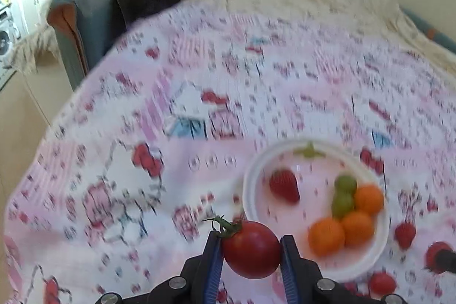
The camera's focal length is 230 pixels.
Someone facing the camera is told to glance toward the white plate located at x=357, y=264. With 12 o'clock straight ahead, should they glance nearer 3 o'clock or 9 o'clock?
9 o'clock
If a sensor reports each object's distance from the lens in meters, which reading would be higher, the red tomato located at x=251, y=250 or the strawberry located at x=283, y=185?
the strawberry
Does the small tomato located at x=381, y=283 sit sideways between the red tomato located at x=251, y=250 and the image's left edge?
no
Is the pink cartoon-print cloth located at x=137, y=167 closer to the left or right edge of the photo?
left
